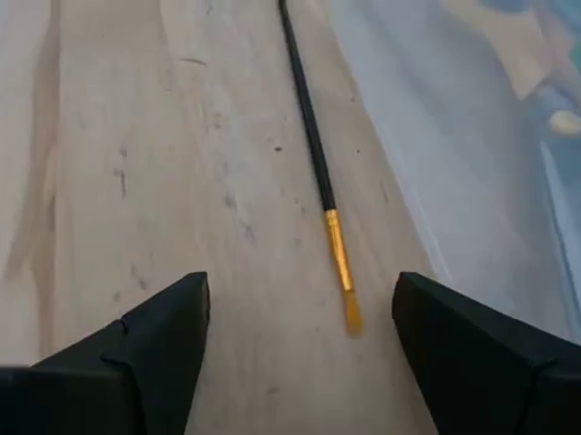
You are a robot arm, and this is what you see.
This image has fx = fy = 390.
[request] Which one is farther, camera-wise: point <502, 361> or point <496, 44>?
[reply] point <496, 44>
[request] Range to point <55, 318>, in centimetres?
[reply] 10.1
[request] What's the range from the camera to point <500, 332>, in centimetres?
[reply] 7.1
